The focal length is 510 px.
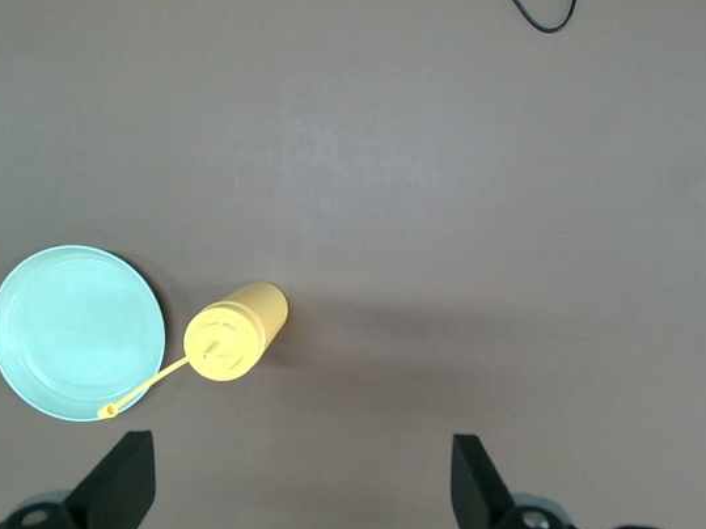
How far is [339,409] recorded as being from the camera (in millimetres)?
578

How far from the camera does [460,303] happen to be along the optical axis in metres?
0.56

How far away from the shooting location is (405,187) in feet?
1.82

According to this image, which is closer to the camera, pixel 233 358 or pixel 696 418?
pixel 233 358

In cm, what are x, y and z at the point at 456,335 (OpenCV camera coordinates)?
(11.5, 8.0, 56.8)

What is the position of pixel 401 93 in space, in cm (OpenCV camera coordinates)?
(5.2, -18.5, 54.8)

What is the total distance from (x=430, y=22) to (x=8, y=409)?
2.146ft

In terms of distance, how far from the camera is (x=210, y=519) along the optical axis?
593 millimetres

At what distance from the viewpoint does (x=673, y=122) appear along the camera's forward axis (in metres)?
0.55

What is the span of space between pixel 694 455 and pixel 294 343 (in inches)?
18.49

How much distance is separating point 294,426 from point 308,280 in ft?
0.56

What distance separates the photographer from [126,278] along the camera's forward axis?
0.56 meters

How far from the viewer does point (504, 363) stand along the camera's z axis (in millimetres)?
570

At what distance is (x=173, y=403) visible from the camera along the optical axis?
1.908 ft

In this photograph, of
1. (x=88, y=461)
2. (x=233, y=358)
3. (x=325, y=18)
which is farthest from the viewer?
(x=88, y=461)

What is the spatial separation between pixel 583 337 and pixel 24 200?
649 millimetres

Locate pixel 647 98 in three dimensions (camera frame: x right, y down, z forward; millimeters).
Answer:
(315, -177, 544)

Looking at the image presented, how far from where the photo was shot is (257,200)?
560 mm

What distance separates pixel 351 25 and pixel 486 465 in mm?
517

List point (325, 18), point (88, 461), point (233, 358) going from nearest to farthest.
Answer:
point (233, 358) < point (325, 18) < point (88, 461)

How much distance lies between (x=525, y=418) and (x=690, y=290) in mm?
229

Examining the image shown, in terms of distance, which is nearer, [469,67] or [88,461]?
[469,67]
